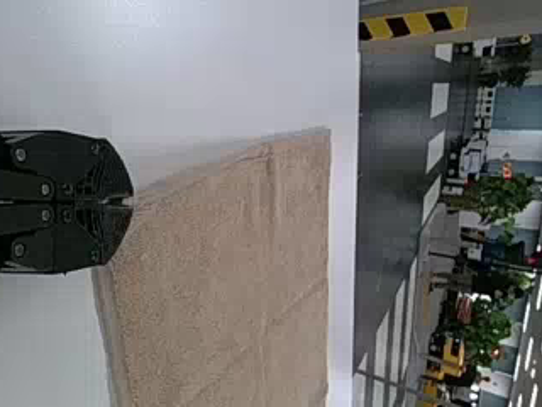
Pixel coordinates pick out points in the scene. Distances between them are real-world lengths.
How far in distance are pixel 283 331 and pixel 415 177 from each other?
5568mm

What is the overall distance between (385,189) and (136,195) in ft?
13.52

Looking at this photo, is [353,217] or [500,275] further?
[500,275]

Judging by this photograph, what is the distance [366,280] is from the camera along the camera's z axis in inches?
154.52

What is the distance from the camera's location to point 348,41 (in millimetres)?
488

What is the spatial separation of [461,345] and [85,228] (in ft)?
31.88

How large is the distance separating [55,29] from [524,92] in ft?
47.48

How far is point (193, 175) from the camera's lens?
0.904ft

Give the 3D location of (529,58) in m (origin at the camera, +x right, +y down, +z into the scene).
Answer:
(7.846, -4.414, 11.414)

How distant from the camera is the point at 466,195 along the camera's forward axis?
806.6 cm

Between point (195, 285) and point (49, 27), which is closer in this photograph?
point (49, 27)

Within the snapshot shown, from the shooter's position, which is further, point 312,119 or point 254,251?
point 312,119

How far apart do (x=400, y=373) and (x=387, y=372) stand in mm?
1073

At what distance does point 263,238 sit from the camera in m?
0.36

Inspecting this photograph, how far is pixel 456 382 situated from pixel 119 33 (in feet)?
31.90

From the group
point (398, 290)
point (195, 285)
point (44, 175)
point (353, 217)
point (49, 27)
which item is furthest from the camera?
point (398, 290)

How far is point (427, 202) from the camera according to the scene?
6711mm

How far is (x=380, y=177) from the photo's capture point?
3.89 metres

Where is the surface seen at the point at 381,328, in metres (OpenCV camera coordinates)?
(1.408, 1.590, 4.742)

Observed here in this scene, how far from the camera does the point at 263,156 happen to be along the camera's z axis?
34.5 centimetres

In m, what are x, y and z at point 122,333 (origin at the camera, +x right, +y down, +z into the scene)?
(-0.097, 0.085, 0.234)

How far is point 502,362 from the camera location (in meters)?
9.26

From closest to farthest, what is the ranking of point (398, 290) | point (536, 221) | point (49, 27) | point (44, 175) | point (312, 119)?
point (44, 175) < point (49, 27) < point (312, 119) < point (398, 290) < point (536, 221)
